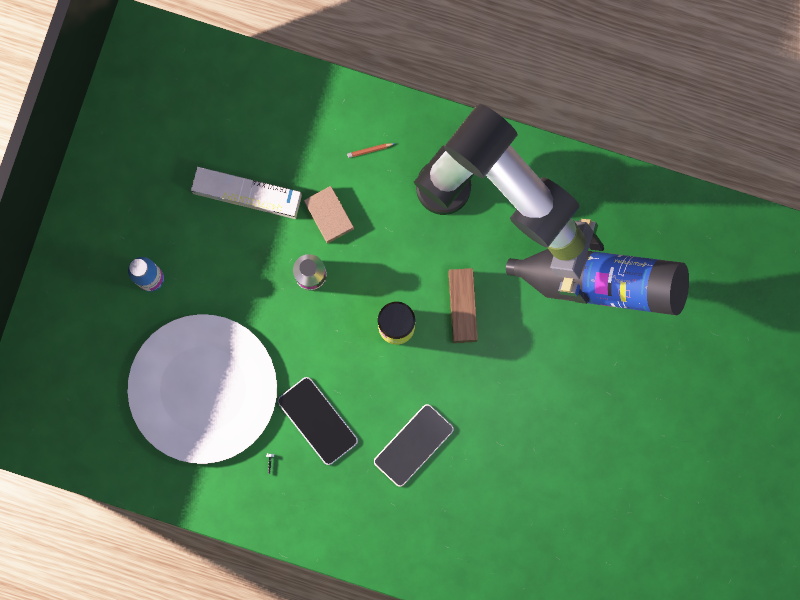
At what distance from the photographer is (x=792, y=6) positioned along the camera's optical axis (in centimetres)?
412.9

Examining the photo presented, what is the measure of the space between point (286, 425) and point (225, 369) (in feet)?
0.490

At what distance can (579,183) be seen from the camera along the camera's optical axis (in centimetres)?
340.7

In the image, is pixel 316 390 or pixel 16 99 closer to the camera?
pixel 316 390

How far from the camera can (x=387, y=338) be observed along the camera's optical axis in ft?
10.810

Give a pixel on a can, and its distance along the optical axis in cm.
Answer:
[396, 322], 325.8 cm

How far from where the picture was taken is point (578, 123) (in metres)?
4.102

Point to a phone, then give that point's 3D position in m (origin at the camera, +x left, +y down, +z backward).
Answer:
(413, 445), at (-0.024, 0.261, -3.348)

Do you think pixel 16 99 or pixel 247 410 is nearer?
pixel 247 410

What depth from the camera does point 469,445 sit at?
335.6cm

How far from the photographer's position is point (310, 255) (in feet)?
10.857

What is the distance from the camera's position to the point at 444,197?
3.255 m

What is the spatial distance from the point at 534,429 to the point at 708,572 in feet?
1.312

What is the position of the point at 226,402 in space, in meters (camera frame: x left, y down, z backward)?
(0.312, 0.185, -3.362)

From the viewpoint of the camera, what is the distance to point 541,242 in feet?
9.637

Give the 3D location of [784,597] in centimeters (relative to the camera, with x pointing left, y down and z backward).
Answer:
(-68.5, 53.0, -332.6)

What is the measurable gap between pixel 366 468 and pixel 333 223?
17.53 inches

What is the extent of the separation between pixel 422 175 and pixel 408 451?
19.55 inches
